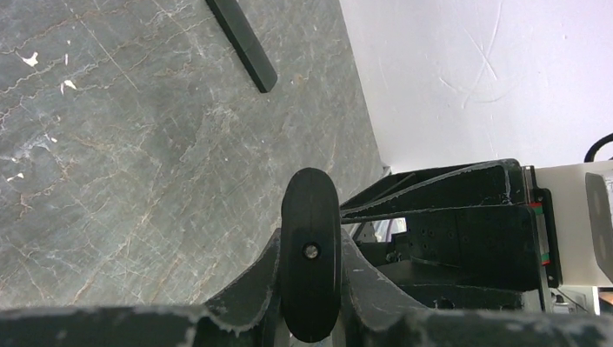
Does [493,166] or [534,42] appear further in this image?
[534,42]

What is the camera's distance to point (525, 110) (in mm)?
711

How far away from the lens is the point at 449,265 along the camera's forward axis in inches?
8.78

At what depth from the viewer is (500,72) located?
0.702 meters

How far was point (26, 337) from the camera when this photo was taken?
0.033 meters

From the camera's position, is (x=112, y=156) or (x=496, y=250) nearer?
(x=496, y=250)

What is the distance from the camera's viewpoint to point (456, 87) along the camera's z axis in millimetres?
745

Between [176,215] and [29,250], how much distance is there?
0.375ft

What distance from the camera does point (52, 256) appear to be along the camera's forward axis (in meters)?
0.242

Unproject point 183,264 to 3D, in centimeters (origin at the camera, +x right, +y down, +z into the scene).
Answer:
(-10.8, 8.0, 33.1)

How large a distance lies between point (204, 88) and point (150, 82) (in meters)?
0.065

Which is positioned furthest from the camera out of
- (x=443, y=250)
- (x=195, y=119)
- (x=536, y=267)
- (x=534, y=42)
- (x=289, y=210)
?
(x=534, y=42)

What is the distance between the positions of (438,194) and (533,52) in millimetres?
624

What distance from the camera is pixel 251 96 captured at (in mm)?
448

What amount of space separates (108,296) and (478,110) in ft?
2.344

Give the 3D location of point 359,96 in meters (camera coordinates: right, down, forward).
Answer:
(0.108, -0.155, 0.767)

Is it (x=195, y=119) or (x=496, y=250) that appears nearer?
(x=496, y=250)

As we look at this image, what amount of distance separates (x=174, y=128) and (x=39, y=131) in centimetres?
11.1

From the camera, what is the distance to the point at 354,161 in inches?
27.56

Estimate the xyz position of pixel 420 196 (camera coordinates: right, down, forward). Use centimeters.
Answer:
(6.2, 1.3, 20.3)

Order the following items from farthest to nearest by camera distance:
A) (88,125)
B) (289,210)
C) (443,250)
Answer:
1. (88,125)
2. (443,250)
3. (289,210)

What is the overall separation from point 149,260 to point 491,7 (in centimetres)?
69.0

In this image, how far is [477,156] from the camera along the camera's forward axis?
783 millimetres
